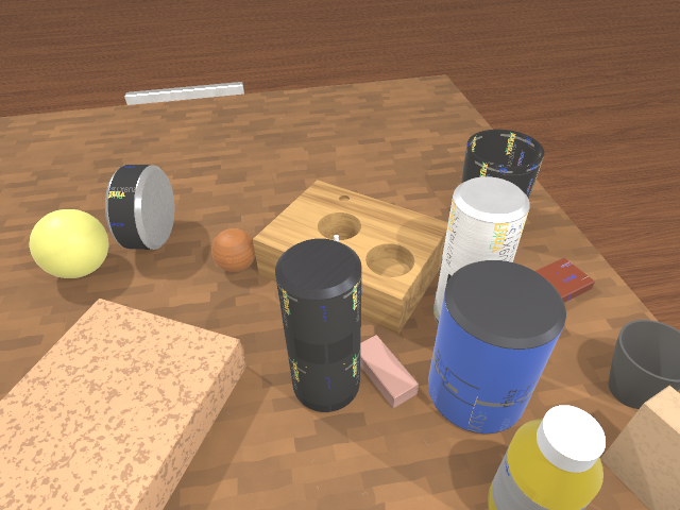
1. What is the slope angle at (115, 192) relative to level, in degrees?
34 deg
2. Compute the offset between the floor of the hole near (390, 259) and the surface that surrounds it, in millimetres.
19 mm
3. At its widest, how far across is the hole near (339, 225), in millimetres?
42 mm
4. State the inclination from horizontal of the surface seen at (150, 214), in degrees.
90 deg
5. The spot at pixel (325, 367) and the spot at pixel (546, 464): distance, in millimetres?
141 mm
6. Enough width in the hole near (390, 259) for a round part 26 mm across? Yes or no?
yes
